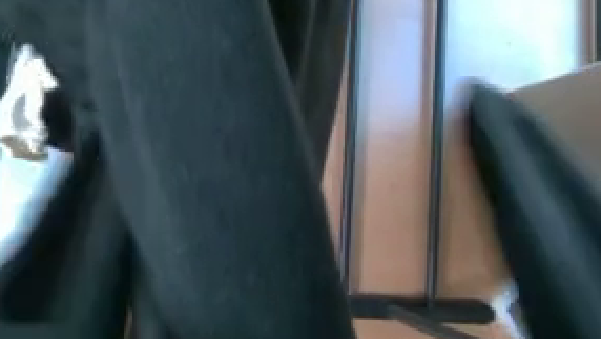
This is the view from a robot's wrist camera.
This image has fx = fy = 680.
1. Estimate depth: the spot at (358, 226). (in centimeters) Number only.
118.1
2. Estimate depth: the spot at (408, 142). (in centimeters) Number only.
121.2
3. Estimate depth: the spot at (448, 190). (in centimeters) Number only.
122.5
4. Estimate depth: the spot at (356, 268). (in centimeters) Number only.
118.1
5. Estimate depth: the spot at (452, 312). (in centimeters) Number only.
119.4
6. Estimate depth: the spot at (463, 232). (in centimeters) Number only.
122.7
